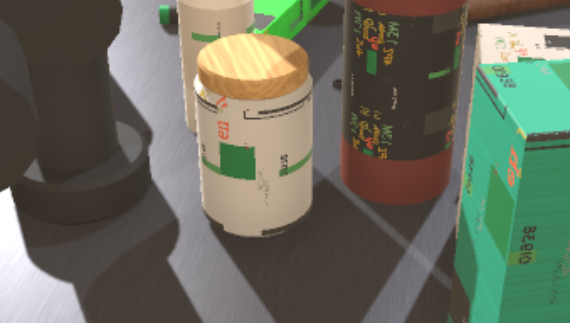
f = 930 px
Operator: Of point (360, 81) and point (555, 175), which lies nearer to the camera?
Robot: point (555, 175)
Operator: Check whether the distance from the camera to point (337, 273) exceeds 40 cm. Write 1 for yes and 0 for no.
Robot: 1
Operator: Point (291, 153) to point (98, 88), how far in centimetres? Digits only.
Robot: 14.2
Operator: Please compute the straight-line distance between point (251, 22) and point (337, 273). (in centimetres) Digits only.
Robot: 22.8
